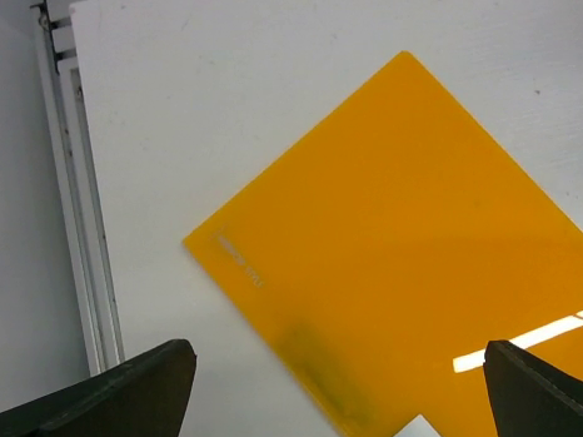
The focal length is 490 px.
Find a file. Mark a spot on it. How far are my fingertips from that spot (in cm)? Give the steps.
Where the fingertips would meet: pixel (336, 344), depth ≈ 14.9 cm
File: pixel (428, 303), depth ≈ 37.1 cm
Ahead = object depth - fingertip depth = 37.1 - 14.9 = 22.2 cm
Right of the fingertips ≈ 6.2 cm
Down from the fingertips ≈ -0.7 cm
Distance = √(ahead² + right² + down²) = √(22.2² + 6.2² + (-0.7)²) = 23.1 cm
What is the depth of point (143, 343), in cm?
40.1
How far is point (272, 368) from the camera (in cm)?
38.7
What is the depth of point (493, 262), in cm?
36.8
